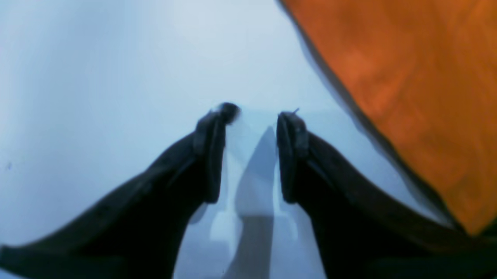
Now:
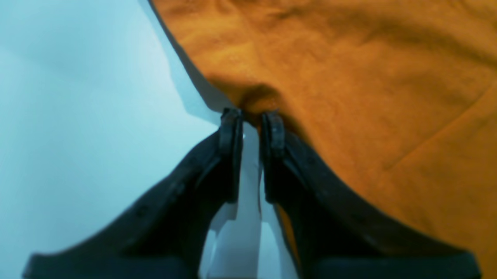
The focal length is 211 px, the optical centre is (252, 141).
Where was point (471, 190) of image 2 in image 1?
out of view
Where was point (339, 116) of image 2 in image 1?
out of view
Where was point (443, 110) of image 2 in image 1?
out of view
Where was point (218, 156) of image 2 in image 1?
on the gripper
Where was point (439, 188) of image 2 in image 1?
out of view
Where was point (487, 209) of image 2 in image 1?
out of view
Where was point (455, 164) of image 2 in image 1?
out of view
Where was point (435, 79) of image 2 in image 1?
out of view
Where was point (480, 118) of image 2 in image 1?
out of view
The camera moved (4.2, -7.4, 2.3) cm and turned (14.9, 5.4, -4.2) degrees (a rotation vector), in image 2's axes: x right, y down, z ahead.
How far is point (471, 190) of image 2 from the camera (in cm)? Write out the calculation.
Same point in image 1: out of view, so can't triangulate
Depth by eye ~ 12.4 cm
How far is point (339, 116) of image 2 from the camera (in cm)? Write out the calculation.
Same point in image 1: out of view, so can't triangulate
Depth by eye ~ 12.3 cm
